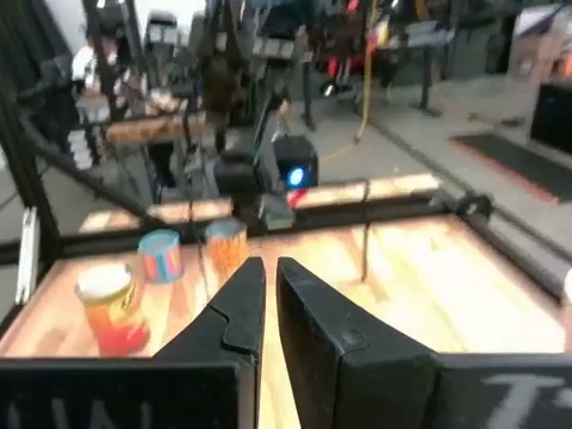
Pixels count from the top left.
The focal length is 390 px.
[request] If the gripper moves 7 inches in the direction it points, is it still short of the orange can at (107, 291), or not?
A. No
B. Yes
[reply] B.
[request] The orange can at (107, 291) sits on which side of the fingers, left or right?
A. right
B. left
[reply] B.
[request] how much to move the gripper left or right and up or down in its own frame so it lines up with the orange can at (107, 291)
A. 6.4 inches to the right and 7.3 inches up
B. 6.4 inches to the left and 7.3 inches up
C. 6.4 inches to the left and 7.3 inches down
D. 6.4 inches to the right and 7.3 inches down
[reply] C.
